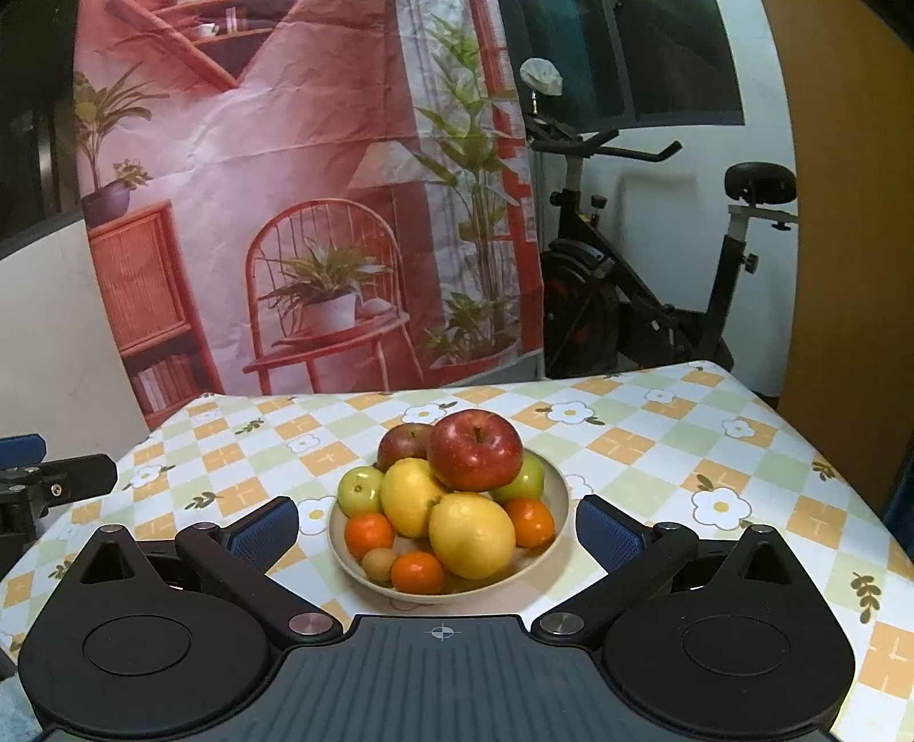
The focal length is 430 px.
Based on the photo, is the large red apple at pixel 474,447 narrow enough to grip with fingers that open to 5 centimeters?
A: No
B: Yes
A: No
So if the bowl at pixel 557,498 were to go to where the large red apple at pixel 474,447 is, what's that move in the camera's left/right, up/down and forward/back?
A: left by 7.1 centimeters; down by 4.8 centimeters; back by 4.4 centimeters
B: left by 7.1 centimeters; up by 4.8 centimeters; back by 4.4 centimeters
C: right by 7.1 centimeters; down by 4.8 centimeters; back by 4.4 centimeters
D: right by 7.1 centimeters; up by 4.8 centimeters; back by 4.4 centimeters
B: left by 7.1 centimeters; up by 4.8 centimeters; back by 4.4 centimeters
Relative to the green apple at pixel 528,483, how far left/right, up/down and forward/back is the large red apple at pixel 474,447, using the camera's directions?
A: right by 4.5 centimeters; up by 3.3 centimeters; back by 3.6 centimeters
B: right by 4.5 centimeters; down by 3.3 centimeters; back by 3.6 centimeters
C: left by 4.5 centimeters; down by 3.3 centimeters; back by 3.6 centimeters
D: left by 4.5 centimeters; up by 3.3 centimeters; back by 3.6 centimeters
D: left by 4.5 centimeters; up by 3.3 centimeters; back by 3.6 centimeters
